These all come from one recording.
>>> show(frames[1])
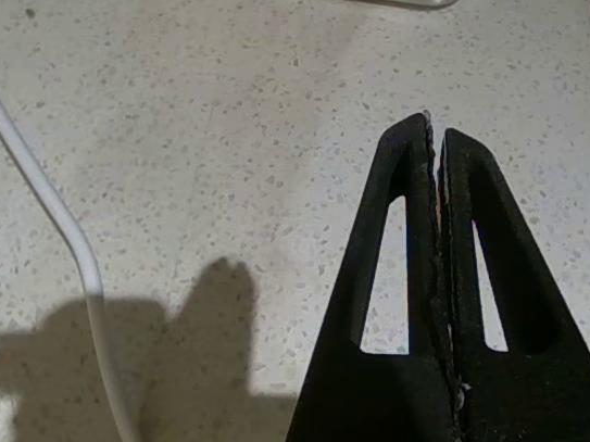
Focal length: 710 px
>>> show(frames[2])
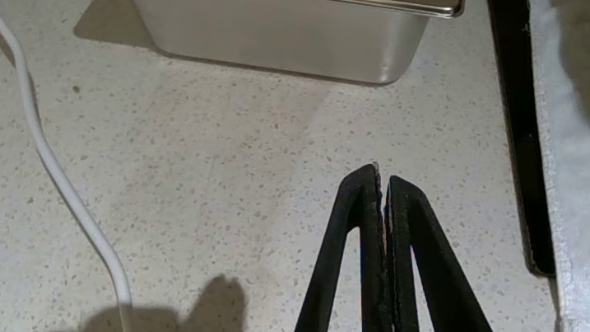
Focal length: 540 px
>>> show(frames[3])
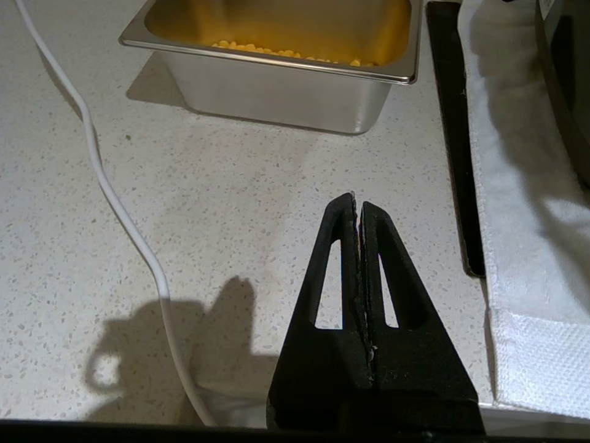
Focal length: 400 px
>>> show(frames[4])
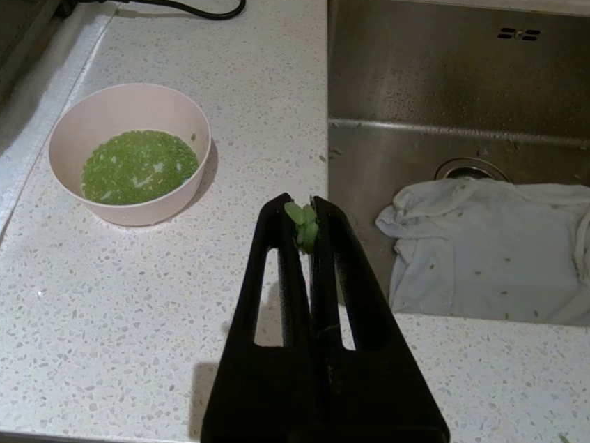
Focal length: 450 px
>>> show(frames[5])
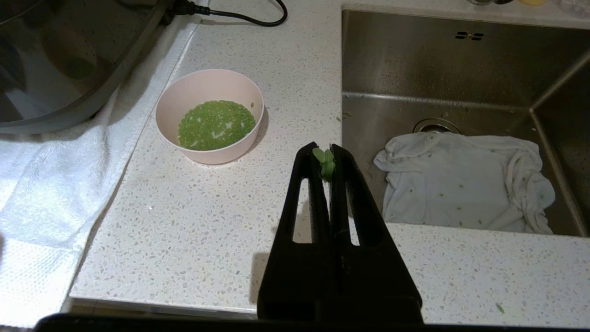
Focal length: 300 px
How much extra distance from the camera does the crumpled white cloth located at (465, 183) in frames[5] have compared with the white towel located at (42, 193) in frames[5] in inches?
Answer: The crumpled white cloth located at (465, 183) in frames[5] is farther by 9.0 inches.
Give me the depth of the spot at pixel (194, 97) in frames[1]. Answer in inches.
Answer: 14.6 inches or so.
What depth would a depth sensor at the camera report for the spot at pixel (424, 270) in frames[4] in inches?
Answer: Maybe 21.7 inches.
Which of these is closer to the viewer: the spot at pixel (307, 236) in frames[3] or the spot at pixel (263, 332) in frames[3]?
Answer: The spot at pixel (263, 332) in frames[3] is closest.
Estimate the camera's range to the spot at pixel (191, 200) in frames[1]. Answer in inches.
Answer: Maybe 13.4 inches.
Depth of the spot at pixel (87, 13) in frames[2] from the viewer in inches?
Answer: The camera is 18.4 inches from the spot at pixel (87, 13) in frames[2].
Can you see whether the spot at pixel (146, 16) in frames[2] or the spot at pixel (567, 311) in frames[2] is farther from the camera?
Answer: Looks like the spot at pixel (146, 16) in frames[2].
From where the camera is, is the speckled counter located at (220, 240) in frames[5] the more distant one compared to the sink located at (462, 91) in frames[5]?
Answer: no
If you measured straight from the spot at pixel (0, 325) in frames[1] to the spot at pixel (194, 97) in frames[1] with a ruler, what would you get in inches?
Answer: 5.6 inches or so.
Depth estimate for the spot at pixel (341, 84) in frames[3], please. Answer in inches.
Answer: I'd estimate 13.7 inches.
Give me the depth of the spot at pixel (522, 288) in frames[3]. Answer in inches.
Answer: About 12.2 inches.
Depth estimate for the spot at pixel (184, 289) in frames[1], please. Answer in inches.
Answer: Looks like 12.6 inches.
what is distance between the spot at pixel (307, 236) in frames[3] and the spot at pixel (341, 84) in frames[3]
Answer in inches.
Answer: I'd say 5.3 inches.
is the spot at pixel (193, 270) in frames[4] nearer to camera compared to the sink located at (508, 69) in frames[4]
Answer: yes
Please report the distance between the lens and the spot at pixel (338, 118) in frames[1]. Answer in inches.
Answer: Maybe 14.2 inches.
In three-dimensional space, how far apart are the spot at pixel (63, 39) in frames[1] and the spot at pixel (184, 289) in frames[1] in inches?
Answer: 6.7 inches or so.
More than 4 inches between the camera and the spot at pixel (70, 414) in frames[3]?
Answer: yes
